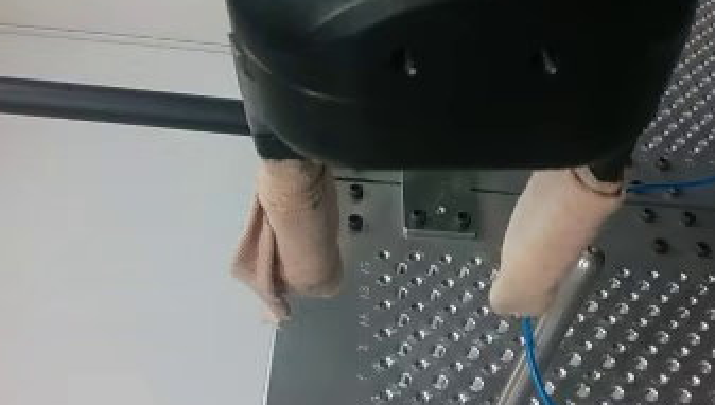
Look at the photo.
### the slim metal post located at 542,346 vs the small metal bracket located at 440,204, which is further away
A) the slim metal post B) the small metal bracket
B)

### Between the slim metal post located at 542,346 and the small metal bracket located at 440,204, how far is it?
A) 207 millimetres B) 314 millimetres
A)

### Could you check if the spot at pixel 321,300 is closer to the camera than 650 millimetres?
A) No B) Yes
B)

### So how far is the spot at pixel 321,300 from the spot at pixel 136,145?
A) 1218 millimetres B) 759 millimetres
A)

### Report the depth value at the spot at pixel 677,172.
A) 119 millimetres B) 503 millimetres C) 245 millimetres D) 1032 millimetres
B)

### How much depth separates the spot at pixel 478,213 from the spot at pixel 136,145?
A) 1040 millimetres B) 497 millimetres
A)

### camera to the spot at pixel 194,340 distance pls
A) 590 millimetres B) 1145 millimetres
B)

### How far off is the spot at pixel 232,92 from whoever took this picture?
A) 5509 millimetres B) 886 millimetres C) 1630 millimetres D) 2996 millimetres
C)

